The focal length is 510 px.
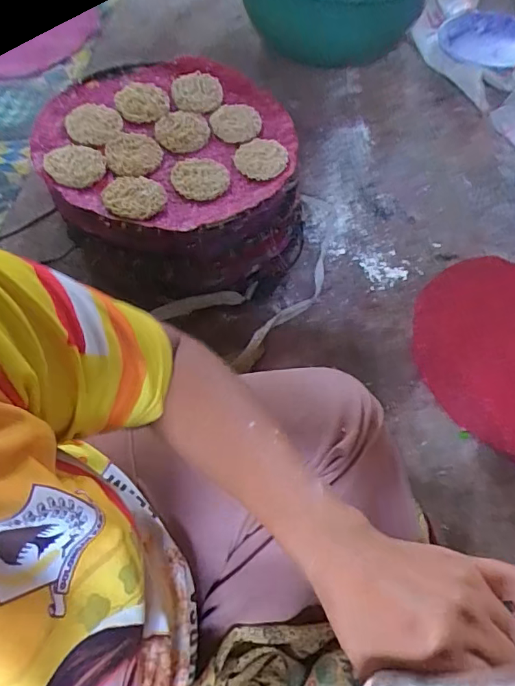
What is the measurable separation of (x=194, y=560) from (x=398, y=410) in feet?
1.200

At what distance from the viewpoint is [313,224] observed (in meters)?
0.875

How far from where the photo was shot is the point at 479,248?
0.868m

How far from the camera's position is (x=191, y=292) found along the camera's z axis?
2.448 ft

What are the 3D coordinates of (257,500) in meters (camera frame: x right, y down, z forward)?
(0.000, 0.098, 0.316)

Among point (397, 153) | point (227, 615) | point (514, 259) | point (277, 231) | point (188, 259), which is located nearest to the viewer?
point (227, 615)

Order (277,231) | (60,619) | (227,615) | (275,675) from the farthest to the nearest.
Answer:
(277,231), (227,615), (275,675), (60,619)

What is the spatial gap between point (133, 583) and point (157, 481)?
17.6 cm

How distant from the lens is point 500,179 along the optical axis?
0.969 m

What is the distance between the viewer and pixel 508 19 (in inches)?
41.57

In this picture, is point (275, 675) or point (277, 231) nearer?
point (275, 675)

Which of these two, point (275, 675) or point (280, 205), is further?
point (280, 205)

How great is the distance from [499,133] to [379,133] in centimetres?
23.8

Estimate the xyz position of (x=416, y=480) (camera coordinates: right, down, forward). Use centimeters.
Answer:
(21.4, 18.5, 68.3)

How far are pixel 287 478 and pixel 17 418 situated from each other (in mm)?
165

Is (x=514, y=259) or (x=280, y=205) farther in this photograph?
(x=514, y=259)

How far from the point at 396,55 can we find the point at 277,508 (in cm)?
105.6

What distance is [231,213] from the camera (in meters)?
0.643

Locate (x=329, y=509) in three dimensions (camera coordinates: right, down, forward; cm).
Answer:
(4.3, 10.0, 30.3)

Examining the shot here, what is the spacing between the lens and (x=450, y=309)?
79.5 cm

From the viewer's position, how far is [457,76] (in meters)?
1.050

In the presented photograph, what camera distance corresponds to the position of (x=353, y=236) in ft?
2.869

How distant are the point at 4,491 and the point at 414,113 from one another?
1075 mm
